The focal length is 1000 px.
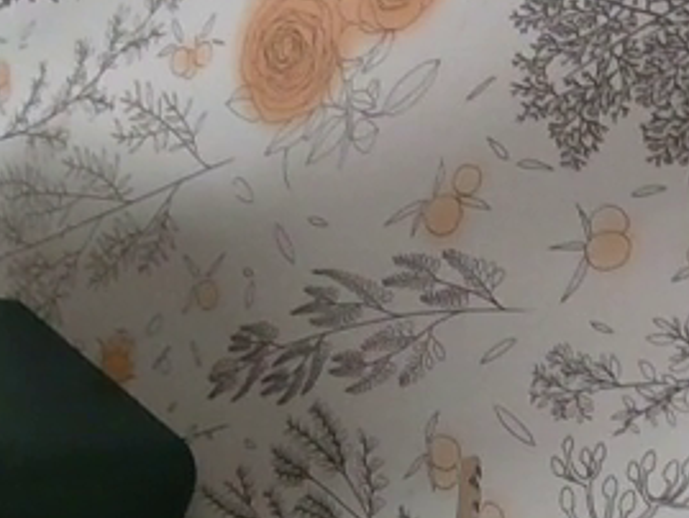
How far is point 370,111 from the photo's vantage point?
27.8 cm

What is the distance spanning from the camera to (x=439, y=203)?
0.849 feet

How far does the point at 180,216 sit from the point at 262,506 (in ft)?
0.314

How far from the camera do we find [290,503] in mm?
281

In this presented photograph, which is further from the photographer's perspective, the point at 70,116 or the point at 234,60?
the point at 70,116

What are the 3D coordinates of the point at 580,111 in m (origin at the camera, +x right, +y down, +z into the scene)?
(0.056, -0.035, 0.235)

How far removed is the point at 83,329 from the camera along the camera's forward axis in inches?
13.83

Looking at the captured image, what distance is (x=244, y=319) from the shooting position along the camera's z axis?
0.301m

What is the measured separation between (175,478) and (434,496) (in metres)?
0.089

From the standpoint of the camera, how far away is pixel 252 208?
30.3cm

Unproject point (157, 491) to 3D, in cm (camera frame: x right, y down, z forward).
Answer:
(-5.4, 6.8, 29.6)

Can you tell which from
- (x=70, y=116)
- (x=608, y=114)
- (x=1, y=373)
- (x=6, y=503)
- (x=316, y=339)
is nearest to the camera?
(x=608, y=114)

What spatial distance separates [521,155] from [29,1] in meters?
0.232

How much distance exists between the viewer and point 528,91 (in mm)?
245

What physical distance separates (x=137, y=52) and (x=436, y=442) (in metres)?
0.176

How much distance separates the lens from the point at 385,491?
26.0 cm

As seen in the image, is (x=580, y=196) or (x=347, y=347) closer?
(x=580, y=196)

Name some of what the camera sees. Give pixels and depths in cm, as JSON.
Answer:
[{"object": "box", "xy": [3, 493], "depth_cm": 25.6}]
